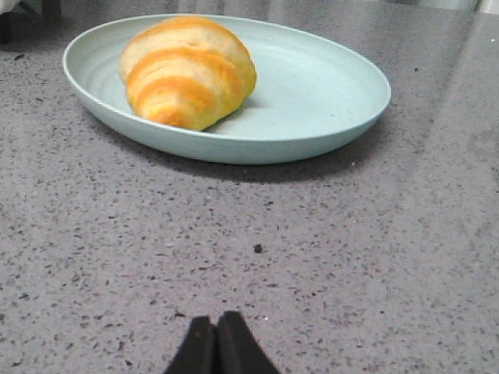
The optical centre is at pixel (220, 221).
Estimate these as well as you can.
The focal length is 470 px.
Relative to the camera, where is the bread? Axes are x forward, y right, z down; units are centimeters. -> [25.7, -1.7, -8.1]
